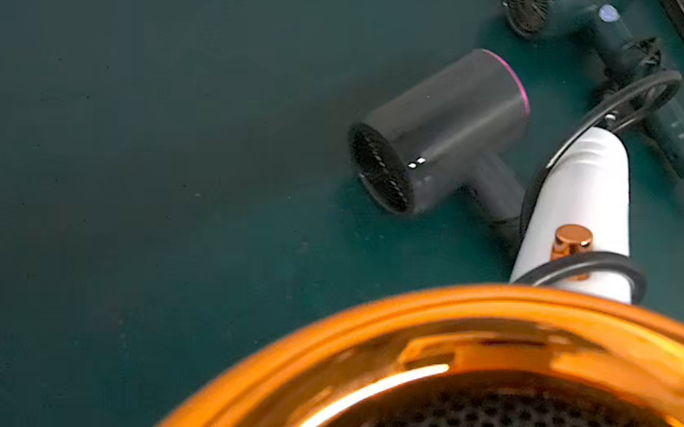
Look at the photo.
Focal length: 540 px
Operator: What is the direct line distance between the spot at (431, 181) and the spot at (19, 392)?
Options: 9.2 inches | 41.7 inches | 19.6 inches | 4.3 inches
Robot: 9.2 inches
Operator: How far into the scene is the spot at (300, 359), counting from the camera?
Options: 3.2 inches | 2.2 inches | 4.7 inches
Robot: 3.2 inches
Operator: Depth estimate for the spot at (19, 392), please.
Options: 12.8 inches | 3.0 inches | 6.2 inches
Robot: 12.8 inches
